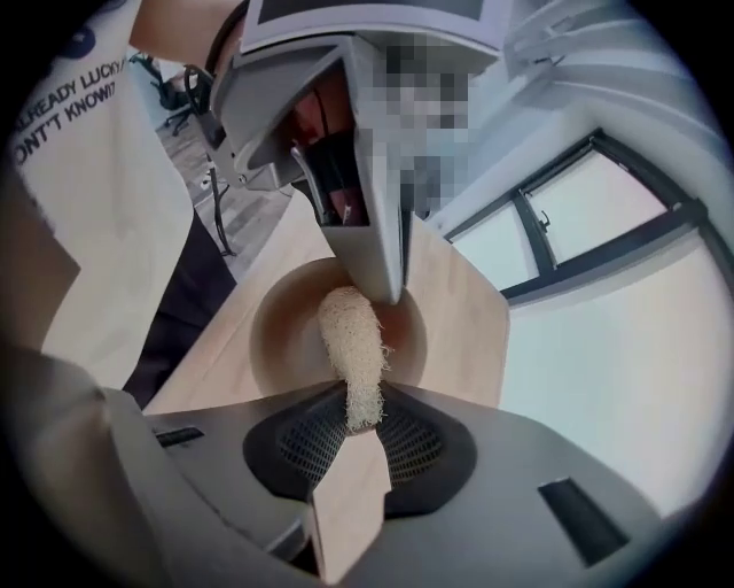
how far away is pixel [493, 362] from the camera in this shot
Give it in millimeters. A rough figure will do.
around 406 mm
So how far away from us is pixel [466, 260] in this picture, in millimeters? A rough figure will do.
around 478 mm
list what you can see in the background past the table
Dark-framed windows, a dark office chair, wood-look floor
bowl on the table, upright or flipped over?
The bowl is upright.
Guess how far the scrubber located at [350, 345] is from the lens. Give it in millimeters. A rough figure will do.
around 103 mm
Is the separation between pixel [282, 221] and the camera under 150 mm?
nope
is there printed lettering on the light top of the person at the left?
Yes, dark lettering.
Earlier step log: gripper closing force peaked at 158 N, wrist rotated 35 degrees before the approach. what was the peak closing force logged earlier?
The gripper closing force peaked at 158 N.
